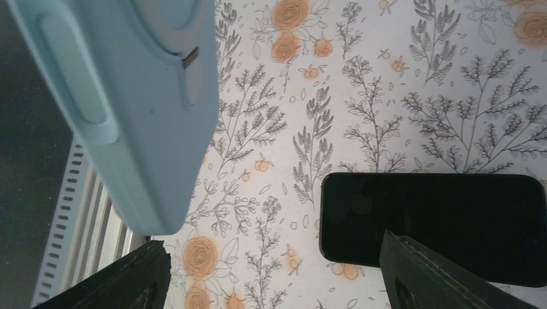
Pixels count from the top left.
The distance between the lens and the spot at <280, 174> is 25.3 cm.
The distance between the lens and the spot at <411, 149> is 22.0 cm.
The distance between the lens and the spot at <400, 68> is 23.5 cm.
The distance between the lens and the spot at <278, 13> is 28.8 cm.
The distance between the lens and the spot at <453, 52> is 22.3 cm.
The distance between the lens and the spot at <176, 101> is 7.5 cm.
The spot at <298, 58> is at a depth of 27.0 cm.
